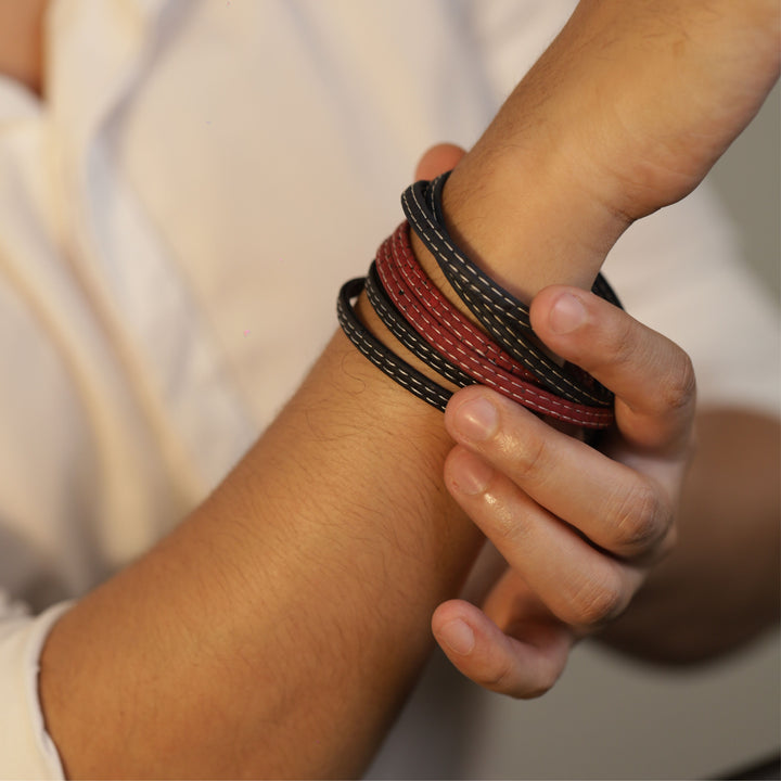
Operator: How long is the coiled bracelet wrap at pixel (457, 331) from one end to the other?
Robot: 63 millimetres
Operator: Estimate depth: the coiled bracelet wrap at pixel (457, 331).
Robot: 264 millimetres
